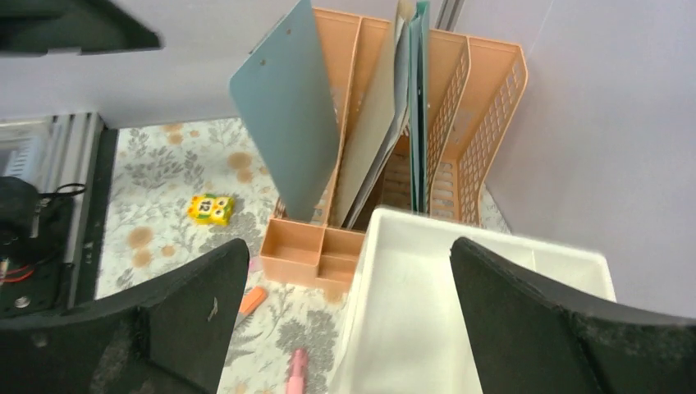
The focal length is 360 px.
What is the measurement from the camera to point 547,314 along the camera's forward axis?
76 millimetres

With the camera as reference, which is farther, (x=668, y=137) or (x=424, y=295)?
(x=668, y=137)

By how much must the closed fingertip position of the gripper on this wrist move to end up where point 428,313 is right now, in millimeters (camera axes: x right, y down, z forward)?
(73, 86, 179)

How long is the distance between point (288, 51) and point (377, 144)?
0.18 meters

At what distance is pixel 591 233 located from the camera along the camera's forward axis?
0.50 meters

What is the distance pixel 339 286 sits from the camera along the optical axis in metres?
0.55

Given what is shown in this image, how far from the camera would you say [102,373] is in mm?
63

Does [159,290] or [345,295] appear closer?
[159,290]

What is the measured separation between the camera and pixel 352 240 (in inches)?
21.02

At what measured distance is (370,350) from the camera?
0.31 m

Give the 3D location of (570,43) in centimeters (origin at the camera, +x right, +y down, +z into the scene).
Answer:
(30.1, -21.7, 48.2)

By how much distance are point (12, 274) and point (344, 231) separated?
19.25 inches

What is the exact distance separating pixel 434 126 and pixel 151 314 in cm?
63.0

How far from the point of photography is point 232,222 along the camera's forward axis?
617 mm

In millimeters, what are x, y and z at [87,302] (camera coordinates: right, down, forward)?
(-392, 150, 521)

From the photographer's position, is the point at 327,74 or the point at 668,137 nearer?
the point at 668,137

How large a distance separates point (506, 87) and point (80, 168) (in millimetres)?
755

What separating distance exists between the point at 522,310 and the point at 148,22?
72.8 centimetres

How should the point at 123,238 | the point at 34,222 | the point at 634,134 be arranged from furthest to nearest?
1. the point at 123,238
2. the point at 34,222
3. the point at 634,134

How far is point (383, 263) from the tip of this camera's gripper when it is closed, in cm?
21.9

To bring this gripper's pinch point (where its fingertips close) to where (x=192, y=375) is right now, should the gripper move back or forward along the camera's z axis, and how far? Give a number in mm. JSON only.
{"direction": "back", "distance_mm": 52}

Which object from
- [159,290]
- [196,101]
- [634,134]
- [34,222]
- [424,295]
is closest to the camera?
[159,290]

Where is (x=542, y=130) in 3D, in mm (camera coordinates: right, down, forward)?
(302, -113, 559)

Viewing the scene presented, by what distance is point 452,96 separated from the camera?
0.55m

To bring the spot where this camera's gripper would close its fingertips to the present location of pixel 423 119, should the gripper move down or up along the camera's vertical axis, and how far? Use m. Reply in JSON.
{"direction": "up", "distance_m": 0.103}

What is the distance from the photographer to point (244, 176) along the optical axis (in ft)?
2.21
